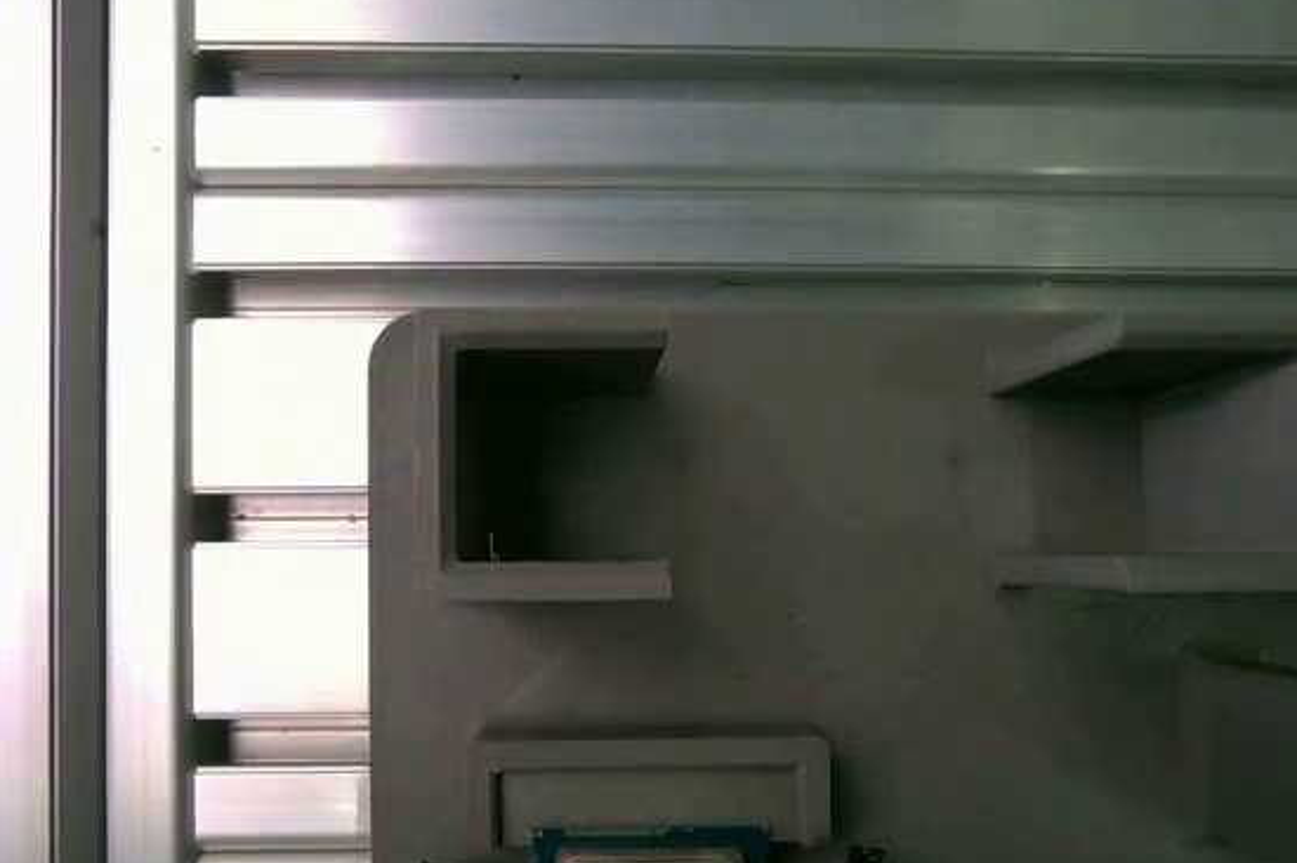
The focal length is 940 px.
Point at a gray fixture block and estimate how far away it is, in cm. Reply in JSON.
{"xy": [1189, 437], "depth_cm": 14.9}
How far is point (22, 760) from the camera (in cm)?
16.3
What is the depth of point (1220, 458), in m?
0.14
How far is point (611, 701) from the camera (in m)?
0.16
